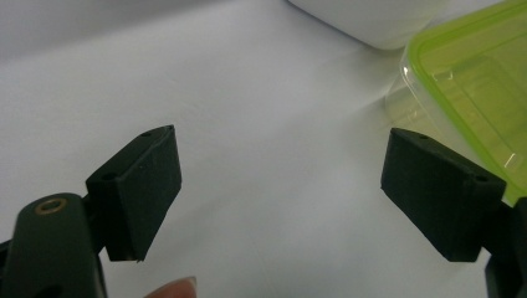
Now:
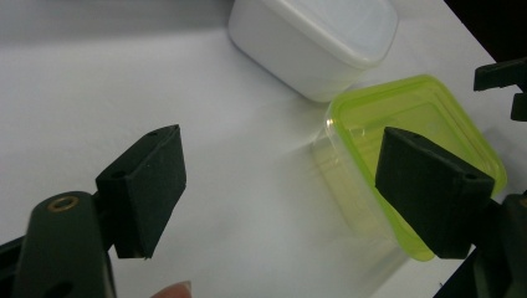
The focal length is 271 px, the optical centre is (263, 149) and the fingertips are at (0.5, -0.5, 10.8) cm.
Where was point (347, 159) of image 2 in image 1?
[432, 109]
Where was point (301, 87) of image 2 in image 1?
[366, 36]
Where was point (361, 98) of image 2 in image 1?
[444, 35]
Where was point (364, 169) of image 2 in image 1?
[455, 117]
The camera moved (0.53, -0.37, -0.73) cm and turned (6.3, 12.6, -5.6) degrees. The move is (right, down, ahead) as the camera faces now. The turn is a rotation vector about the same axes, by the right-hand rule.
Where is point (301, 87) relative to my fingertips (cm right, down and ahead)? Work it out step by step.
In image 1: (366, 36)
Lens distortion: small
Corrected for the turn = (366, 36) rotated by (-6.3, -12.6, 5.6) degrees = (308, 82)
Disparity in x = 308 - 301 = 7 px, too small to triangulate
Depth ≈ 22.7 cm
Right of the camera = (x - centre x) · depth / focal length = (301 - 263) · 22.7 / 271 = 3.2 cm
Down from the camera = (y - centre y) · depth / focal length = (87 - 149) · 22.7 / 271 = -5.2 cm
From the fingertips = (right, down, depth) - fingertips = (3.2, -5.2, 22.7) - (0.5, -0.5, 10.8) = (2.7, -4.7, 11.9) cm
Would closing now pinch that exact spot? no
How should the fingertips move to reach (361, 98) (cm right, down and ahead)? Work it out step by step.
In image 1: (444, 35)
Lens distortion: small, but the shift is too small to rely on once the turn is undone
Depth ≈ 19.1 cm
Right of the camera = (x - centre x) · depth / focal length = (361 - 263) · 19.1 / 271 = 6.9 cm
Down from the camera = (y - centre y) · depth / focal length = (98 - 149) · 19.1 / 271 = -3.6 cm
From the fingertips = (right, down, depth) - fingertips = (6.9, -3.6, 19.1) - (0.5, -0.5, 10.8) = (6.4, -3.1, 8.3) cm
Would closing now pinch that exact spot? no
